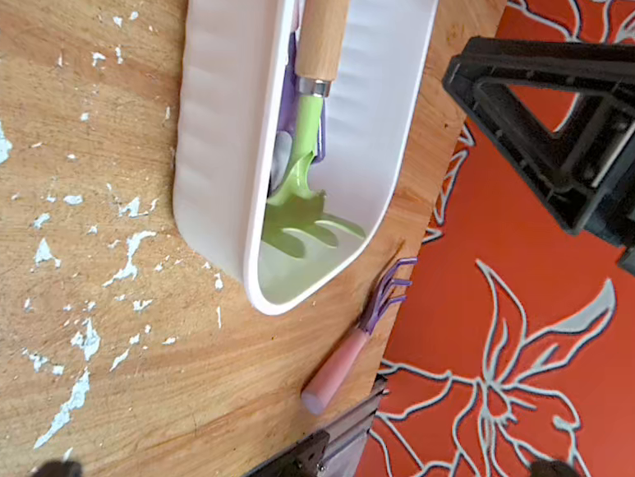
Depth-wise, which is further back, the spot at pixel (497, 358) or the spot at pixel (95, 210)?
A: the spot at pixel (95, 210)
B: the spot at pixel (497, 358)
B
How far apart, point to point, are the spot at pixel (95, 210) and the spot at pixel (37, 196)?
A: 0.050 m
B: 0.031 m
B
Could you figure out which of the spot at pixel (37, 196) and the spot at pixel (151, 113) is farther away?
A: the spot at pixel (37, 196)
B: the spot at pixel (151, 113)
B
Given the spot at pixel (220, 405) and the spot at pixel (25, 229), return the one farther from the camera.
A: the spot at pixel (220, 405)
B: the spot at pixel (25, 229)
A
